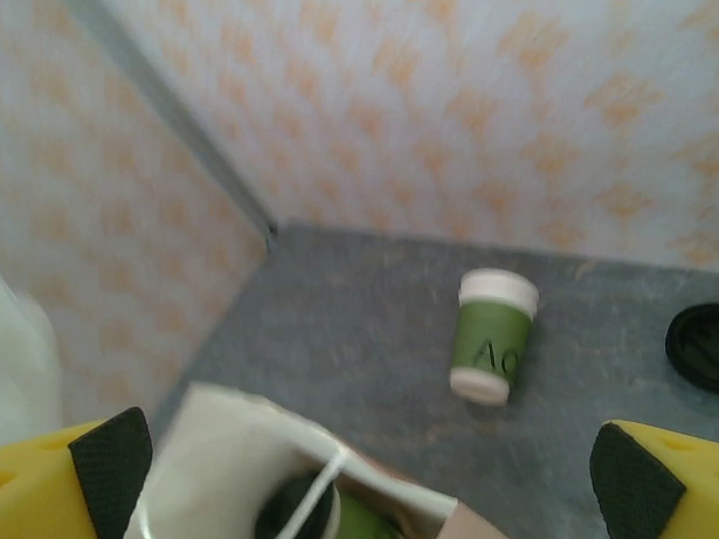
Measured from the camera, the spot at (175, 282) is 81.3 cm away.
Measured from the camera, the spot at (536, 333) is 53.5 cm away.
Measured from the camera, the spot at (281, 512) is 37.7 cm away.
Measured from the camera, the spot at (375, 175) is 65.7 cm away.
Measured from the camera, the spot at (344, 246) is 78.3 cm away.
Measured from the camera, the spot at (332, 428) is 57.2 cm away.
